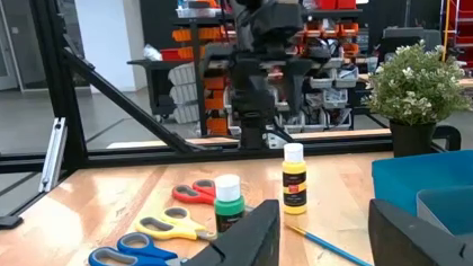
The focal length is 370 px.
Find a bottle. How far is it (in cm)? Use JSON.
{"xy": [294, 165], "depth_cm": 50.4}
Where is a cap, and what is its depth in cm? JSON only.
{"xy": [226, 182], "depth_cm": 39.3}
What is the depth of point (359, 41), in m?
2.697
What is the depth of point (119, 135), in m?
3.469
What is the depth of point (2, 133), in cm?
354.4
